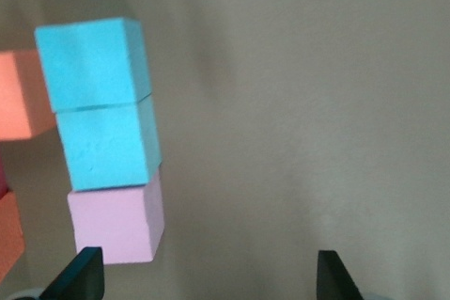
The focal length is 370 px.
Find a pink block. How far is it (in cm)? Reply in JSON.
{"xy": [116, 224], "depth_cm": 27.1}
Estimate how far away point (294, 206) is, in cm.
33.9
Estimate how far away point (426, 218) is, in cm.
34.5
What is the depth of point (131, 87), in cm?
25.3
